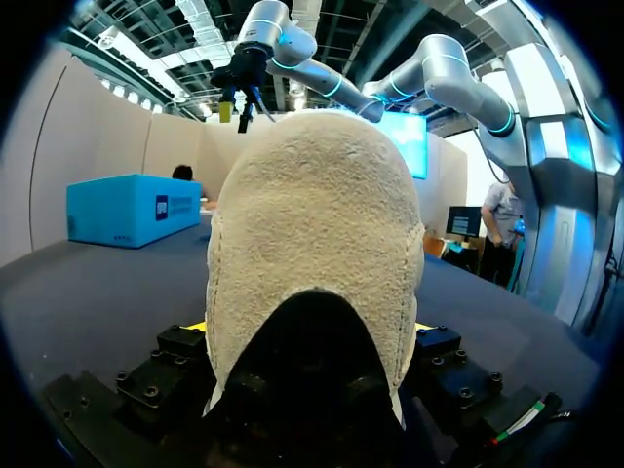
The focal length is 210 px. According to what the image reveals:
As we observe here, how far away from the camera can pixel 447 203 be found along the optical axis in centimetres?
228.2

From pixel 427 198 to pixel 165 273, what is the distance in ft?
8.36

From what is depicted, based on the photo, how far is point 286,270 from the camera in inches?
1.95

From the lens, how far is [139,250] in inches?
11.22

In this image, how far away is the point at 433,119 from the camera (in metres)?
3.20

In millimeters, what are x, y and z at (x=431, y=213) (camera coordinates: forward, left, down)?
(2200, -1480, -315)

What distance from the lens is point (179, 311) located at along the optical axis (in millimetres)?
148

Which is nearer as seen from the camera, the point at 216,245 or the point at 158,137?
the point at 216,245

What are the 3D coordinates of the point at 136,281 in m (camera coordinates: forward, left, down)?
(0.178, 0.209, 0.051)

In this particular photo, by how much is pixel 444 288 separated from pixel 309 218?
28.5 centimetres

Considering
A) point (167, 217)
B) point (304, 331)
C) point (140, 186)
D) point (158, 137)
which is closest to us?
point (304, 331)

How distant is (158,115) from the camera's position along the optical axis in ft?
5.22

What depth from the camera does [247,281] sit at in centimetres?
5.0

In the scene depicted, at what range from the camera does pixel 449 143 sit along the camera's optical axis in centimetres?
215.8

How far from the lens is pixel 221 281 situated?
2.02 inches

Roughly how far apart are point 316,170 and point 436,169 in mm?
2739

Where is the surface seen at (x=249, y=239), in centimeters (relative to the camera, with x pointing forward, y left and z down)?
(5.1, 1.6, 0.0)

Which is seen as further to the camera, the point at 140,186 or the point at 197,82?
the point at 197,82

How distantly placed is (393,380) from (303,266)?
0.05 metres

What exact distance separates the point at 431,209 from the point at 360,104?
203.5 cm

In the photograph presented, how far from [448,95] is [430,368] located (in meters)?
0.50

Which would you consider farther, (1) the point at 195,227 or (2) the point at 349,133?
(1) the point at 195,227

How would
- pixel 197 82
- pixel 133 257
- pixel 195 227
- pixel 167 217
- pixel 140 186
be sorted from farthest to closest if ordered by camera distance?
pixel 197 82
pixel 195 227
pixel 167 217
pixel 140 186
pixel 133 257
